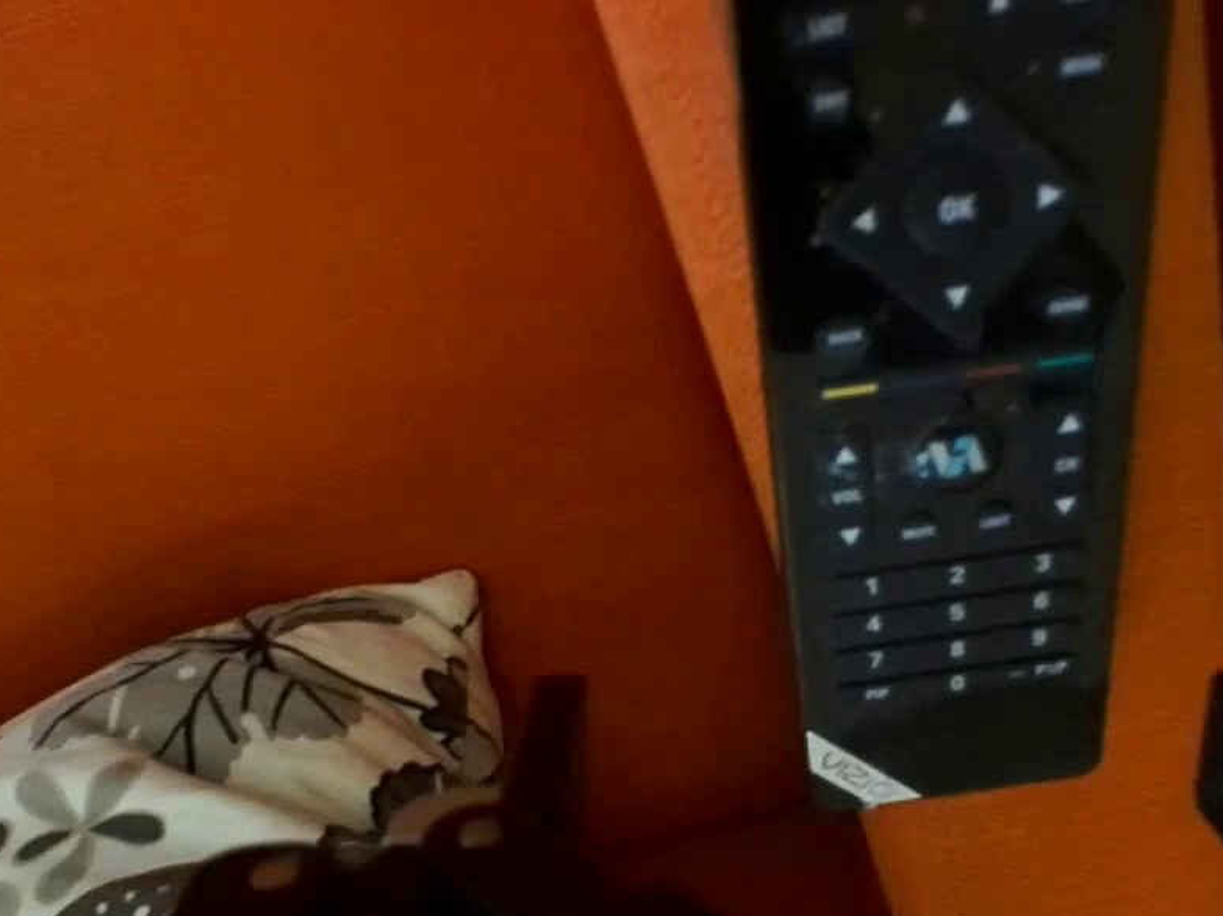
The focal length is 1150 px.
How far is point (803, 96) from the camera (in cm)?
15.1
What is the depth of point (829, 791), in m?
0.216
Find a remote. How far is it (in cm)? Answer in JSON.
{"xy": [946, 114], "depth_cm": 15.3}
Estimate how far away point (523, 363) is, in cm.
40.7
